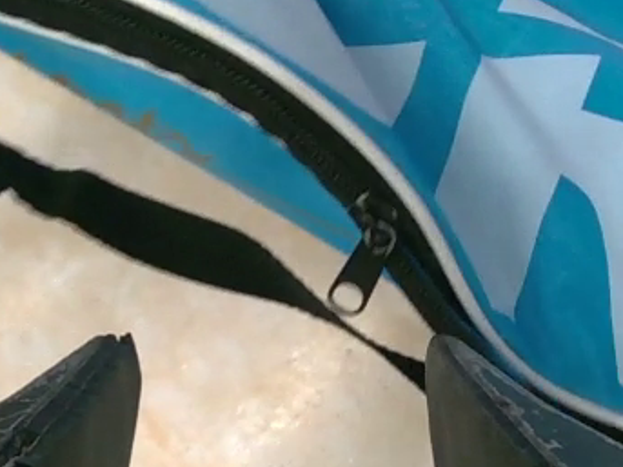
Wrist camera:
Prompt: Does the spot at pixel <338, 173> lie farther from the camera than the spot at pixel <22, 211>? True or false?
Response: False

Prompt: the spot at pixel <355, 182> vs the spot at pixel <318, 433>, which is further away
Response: The spot at pixel <318, 433>

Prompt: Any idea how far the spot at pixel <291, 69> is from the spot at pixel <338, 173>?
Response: Around 23 millimetres

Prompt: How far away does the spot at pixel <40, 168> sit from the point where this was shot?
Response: Around 356 millimetres

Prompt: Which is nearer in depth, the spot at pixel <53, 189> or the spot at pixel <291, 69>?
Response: The spot at pixel <291, 69>

